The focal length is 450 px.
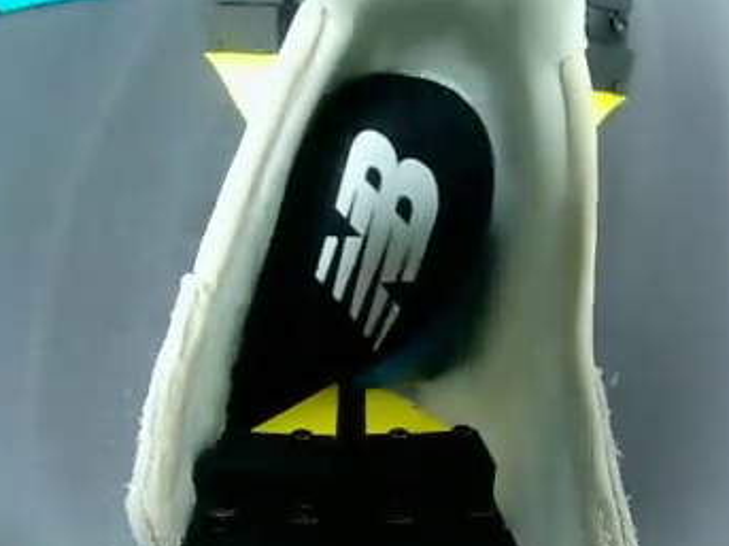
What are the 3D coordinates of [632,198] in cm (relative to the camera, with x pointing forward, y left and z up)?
(15.8, -11.0, 2.7)

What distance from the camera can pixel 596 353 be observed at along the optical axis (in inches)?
6.03

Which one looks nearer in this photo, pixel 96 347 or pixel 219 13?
pixel 219 13

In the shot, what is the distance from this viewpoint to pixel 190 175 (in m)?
0.168

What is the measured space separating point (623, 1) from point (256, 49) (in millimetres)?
98

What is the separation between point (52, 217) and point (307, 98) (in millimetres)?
164

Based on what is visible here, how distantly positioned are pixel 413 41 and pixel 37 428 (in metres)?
0.218

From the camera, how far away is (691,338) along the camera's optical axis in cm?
15.1

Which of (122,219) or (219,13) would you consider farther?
(122,219)

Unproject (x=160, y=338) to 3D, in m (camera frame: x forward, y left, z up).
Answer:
(0.162, 0.079, -0.028)

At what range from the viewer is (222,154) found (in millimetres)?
168

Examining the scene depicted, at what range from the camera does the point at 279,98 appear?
7.2 centimetres

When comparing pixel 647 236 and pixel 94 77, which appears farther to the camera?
pixel 94 77

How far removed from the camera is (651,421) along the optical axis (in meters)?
0.149

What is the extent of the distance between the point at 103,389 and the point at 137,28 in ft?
0.564

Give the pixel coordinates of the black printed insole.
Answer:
(385, 226)

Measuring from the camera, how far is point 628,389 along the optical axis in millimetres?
151

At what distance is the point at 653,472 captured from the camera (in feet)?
0.479
